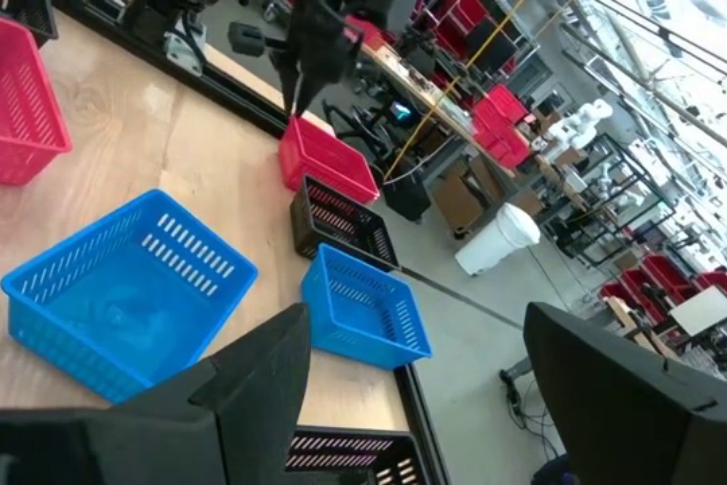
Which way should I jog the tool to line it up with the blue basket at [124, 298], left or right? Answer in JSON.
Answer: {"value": "left"}
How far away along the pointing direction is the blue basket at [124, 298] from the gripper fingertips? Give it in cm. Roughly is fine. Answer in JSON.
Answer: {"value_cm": 21}
